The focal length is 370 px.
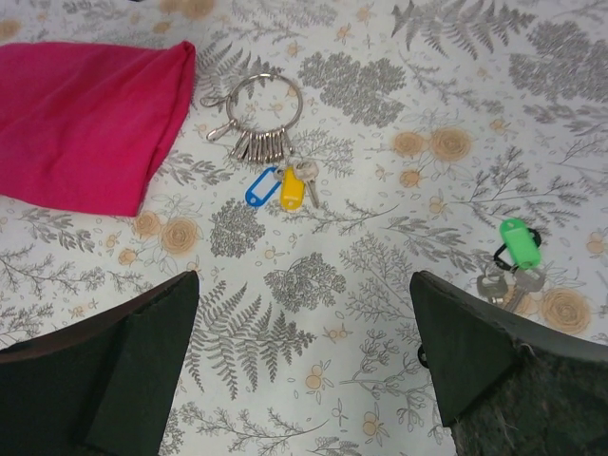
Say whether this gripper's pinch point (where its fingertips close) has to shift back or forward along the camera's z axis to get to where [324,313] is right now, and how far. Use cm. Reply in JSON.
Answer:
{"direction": "forward", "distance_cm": 18.5}

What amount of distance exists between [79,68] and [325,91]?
0.981 feet

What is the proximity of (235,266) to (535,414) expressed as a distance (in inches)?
12.25

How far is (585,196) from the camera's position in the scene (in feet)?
1.105

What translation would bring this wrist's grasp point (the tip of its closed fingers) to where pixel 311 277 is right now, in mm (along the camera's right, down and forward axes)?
(4, 24, 197)

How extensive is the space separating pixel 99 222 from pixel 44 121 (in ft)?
0.472

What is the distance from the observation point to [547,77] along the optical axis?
14.97 inches

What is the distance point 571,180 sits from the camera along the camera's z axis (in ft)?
1.126

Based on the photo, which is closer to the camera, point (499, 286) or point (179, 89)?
point (499, 286)

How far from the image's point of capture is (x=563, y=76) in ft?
1.241

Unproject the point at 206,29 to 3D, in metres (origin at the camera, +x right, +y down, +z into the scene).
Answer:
(-0.126, -0.254, 0.462)

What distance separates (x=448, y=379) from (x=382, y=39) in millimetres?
411

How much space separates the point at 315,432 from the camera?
305mm

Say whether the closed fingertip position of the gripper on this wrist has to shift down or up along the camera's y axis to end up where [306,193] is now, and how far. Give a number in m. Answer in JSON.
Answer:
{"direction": "up", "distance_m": 0.058}

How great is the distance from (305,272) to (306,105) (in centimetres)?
18.5

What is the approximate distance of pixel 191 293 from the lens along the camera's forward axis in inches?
5.50

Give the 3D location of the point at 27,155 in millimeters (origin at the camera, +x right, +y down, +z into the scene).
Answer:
(-312, -86, 409)

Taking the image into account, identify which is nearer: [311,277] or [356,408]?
[356,408]

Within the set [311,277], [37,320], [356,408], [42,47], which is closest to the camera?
[356,408]

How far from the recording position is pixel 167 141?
408 millimetres

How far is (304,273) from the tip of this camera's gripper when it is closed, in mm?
200

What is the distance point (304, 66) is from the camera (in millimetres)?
424

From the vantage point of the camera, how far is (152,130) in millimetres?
407

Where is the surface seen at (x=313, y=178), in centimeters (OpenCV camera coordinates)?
(0.7, -5.5, 37.8)

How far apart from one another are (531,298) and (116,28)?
57.5cm

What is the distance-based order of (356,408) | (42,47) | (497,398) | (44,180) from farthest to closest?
(42,47), (44,180), (356,408), (497,398)

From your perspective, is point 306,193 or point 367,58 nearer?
point 306,193
